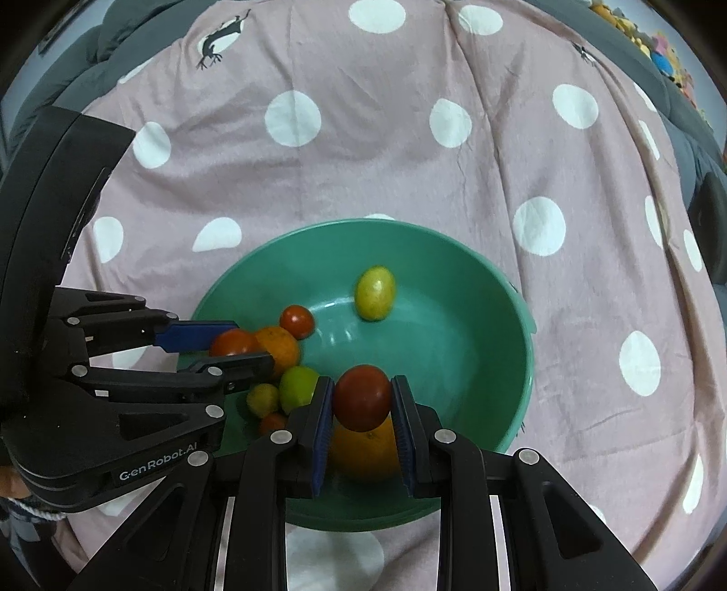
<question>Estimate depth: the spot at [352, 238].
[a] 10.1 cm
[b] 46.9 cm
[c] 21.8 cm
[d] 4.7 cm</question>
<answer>[c] 21.8 cm</answer>
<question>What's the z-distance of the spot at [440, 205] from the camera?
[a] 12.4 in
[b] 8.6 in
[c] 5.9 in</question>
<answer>[a] 12.4 in</answer>
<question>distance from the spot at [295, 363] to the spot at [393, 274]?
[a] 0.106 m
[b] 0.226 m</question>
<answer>[a] 0.106 m</answer>
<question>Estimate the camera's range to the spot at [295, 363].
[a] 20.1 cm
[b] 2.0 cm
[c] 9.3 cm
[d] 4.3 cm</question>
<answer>[a] 20.1 cm</answer>
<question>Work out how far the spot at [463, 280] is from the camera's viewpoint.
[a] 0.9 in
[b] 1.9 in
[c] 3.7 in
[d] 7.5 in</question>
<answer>[d] 7.5 in</answer>
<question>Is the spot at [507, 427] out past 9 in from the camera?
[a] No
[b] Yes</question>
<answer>[a] No</answer>
